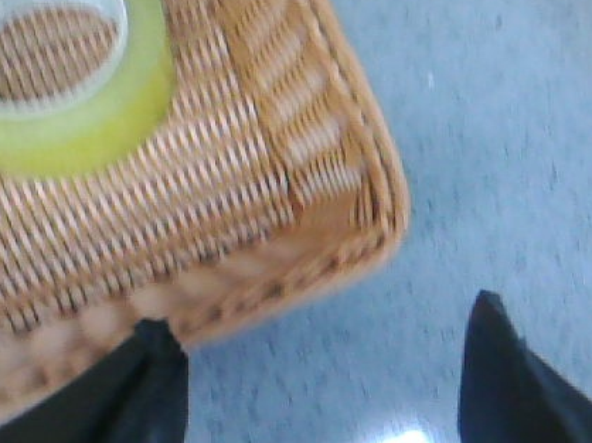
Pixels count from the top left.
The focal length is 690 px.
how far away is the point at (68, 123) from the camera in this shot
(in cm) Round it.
It's 28 cm away.

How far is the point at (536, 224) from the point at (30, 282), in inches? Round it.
roughly 10 in

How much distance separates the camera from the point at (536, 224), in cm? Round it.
The point at (536, 224) sits about 35 cm away.

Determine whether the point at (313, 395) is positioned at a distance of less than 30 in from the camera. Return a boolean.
True

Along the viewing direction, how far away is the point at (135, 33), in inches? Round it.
That's 12 in.

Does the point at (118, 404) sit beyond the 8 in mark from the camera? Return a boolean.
False

